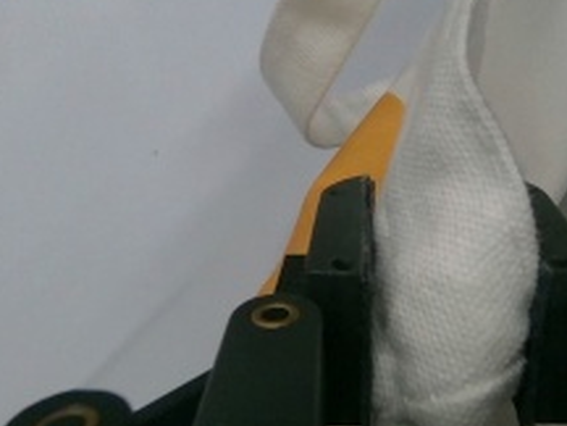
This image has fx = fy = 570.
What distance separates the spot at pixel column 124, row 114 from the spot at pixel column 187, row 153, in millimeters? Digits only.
44

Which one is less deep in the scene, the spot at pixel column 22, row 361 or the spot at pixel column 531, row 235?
spot at pixel column 531, row 235

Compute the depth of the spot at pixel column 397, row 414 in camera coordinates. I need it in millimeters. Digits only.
86

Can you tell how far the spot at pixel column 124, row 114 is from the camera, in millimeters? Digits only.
288

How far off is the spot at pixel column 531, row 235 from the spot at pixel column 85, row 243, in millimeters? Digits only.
221

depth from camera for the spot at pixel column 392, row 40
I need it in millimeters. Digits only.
256

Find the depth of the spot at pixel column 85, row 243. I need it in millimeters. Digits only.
264

